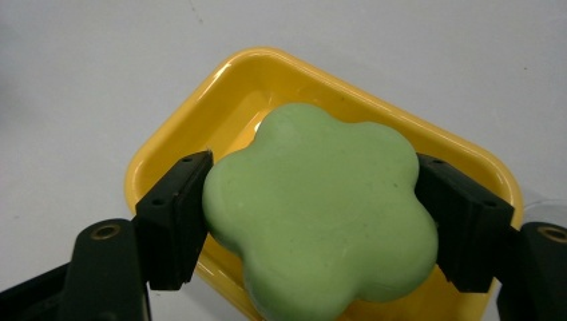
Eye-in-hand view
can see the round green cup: no
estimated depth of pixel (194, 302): 12.5 cm
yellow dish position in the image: (201, 126)
